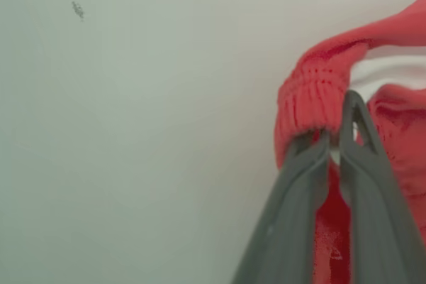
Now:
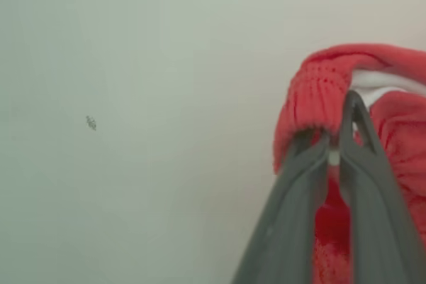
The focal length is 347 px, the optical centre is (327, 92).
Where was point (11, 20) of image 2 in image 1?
out of view
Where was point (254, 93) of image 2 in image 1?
[246, 12]
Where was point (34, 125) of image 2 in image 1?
[33, 32]
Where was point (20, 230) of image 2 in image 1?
[28, 140]
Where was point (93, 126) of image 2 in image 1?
[91, 37]
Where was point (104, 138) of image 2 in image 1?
[102, 50]
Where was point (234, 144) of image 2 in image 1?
[231, 65]
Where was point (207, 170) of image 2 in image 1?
[205, 90]
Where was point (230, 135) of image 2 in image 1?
[226, 55]
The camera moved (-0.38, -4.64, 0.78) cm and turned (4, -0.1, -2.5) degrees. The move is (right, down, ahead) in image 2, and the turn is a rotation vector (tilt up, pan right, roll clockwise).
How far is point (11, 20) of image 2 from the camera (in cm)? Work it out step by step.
Match in image 1: out of view, so can't triangulate
Depth ≈ 16.9 cm
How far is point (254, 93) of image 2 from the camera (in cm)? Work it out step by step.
Match in image 1: (246, 12)
Lens distortion: small
Corrected for the turn = (246, 12) rotated by (-4, 0.1, 2.5) degrees = (251, 34)
Shift in y = 34 - 93 = -59 px
Pixels from centre = 34 - 92 = -58 px
Depth = (focal length * move down - pixels from centre * move ahead) / shift = (347 * (-4.64) - (-58) * 0.78) / (-59) = (-1610.08 - (-45.24)) / (-59) = -1564.84 / (-59) = 26.5 cm
